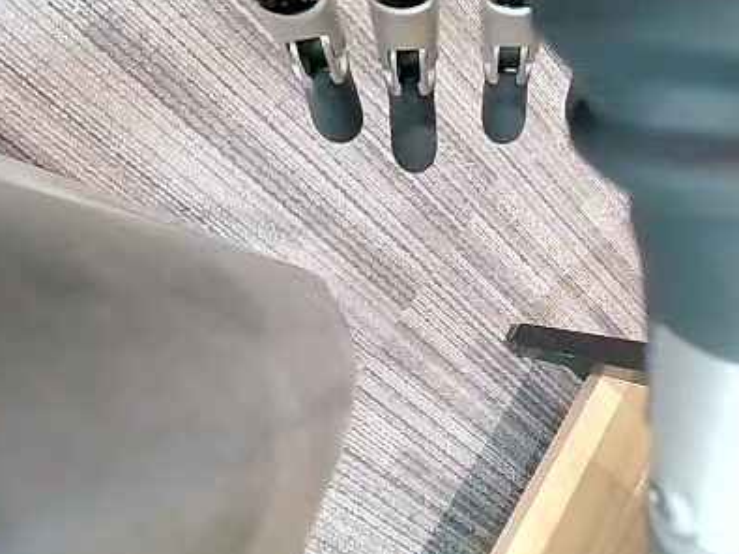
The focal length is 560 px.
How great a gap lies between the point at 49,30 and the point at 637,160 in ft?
1.361

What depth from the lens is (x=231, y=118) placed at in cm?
41.1

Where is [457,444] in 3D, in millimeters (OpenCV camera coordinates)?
(78, 144, 492)

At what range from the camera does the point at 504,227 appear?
0.502 m

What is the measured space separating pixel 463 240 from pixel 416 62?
364mm

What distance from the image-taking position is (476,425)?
0.498 m

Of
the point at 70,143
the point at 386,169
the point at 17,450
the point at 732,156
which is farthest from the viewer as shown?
the point at 386,169

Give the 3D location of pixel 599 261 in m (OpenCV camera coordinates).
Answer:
(0.233, -0.016, 0.545)

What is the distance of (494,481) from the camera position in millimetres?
507

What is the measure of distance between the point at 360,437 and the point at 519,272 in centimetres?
20.0

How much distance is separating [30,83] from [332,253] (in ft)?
0.710

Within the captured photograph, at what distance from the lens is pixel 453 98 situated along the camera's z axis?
0.480 metres

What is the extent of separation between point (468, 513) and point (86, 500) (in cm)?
40.0

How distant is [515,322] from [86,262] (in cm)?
41.1

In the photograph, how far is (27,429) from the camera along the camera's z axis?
153 mm

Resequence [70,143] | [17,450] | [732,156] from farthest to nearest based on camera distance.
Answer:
[70,143] > [17,450] > [732,156]

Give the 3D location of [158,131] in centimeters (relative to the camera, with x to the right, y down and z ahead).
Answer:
(-13.8, -9.7, 39.4)

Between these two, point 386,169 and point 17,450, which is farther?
point 386,169

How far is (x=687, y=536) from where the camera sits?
0.061 m

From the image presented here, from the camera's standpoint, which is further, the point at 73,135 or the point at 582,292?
the point at 582,292

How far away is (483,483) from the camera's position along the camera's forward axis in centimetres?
50.3

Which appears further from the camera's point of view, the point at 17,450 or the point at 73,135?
the point at 73,135

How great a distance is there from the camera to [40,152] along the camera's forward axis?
1.216 feet
